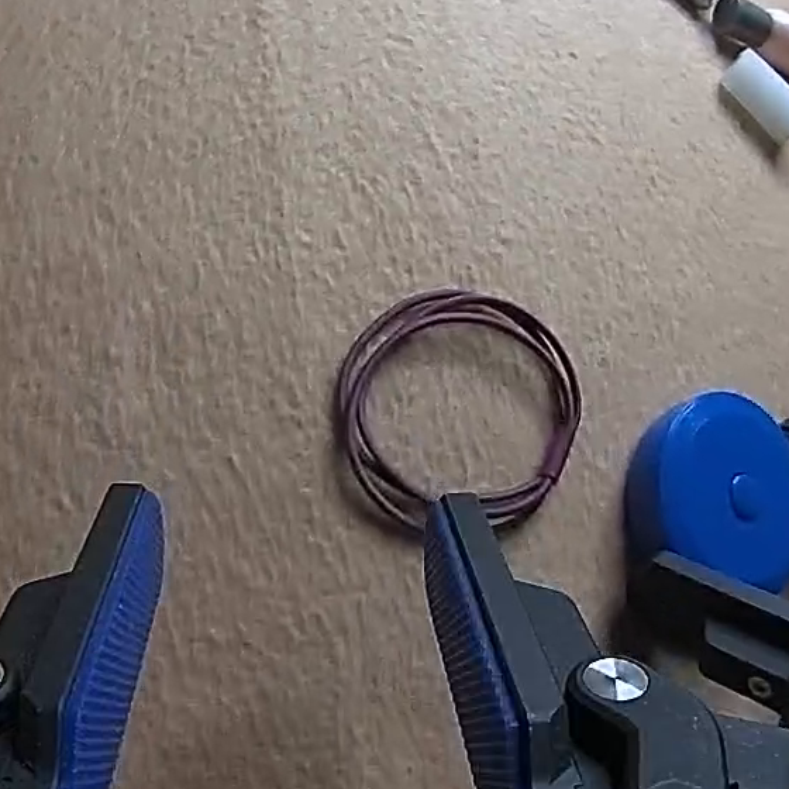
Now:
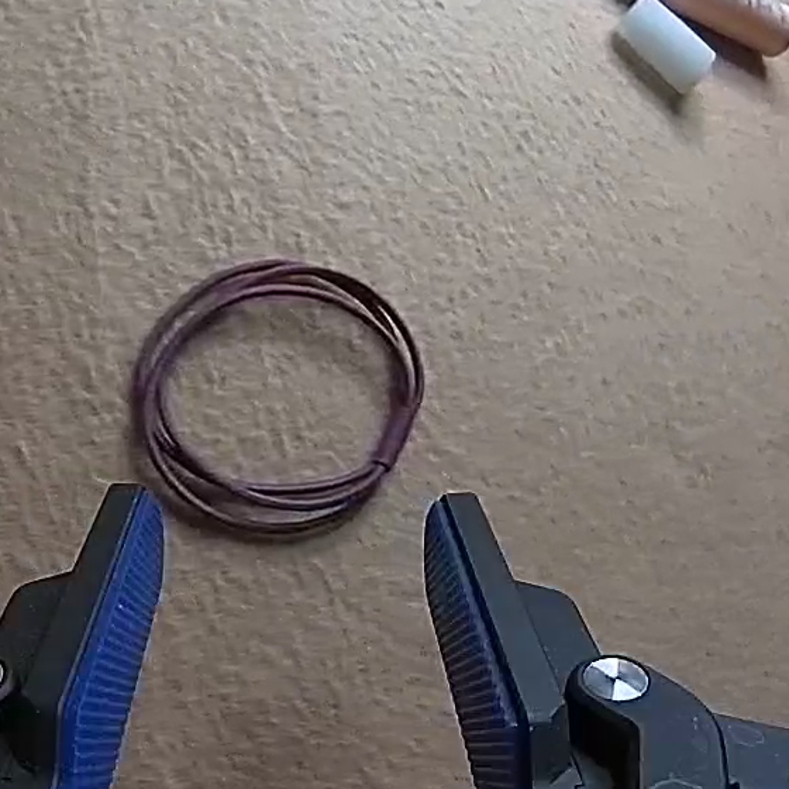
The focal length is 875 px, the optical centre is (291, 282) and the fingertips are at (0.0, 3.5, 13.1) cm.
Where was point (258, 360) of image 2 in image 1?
[440, 382]
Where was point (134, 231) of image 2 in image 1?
[327, 260]
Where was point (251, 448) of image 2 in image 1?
[436, 462]
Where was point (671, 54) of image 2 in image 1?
[772, 107]
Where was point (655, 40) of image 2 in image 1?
[758, 93]
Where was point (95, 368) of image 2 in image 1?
[298, 386]
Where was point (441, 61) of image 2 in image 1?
[577, 108]
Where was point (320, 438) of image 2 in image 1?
[493, 454]
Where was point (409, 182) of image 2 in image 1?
[558, 222]
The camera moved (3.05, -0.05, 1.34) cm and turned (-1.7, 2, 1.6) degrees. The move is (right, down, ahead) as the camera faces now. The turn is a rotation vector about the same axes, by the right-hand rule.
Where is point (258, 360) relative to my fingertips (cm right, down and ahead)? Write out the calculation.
Same point in image 1: (440, 382)
Lens distortion: small
With the camera's turn undone = (440, 382) rotated by (1.7, -2, -1.6) degrees = (411, 352)
Parallax in x = 411 - 258 = 153 px
Pixels from centre = 411 - 291 = 120 px
Depth = (focal length × move right - pixels from centre × move ahead) / parallax = (875 × 3.05 - 120 × 1.34) / 153 = (2668.75 - 160.8) / 153 = 2507.95 / 153 = 16.4 cm
Right of the camera = (x - centre x) × depth / focal length = (258 - 291) × 16.4 / 875 = -0.6 cm
Down from the camera = (y - centre y) × depth / focal length = (360 - 282) × 16.4 / 875 = 1.5 cm
Offset = (right, down, depth) - fingertips = (-0.6, 1.5, 16.4) - (0.0, 3.5, 13.1) = (-0.6, -2.0, 3.3) cm
Between the fingers? no
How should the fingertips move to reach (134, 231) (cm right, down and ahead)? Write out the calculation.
Same point in image 1: (327, 260)
Lens distortion: small
With the camera's turn undone = (327, 260) rotated by (1.7, -2, -1.6) degrees = (295, 233)
Parallax in x = 295 - 134 = 161 px
Pixels from centre = 295 - 291 = 4 px
Depth = (focal length × move right - pixels from centre × move ahead) / parallax = (875 × 3.05 - 4 × 1.34) / 161 = (2668.75 - 5.36) / 161 = 2663.39 / 161 = 16.5 cm
Right of the camera = (x - centre x) × depth / focal length = (134 - 291) × 16.5 / 875 = -3.0 cm
Down from the camera = (y - centre y) × depth / focal length = (231 - 282) × 16.5 / 875 = -1.0 cm
Offset = (right, down, depth) - fingertips = (-3.0, -1.0, 16.5) - (0.0, 3.5, 13.1) = (-3.0, -4.5, 3.4) cm
Between the fingers? no
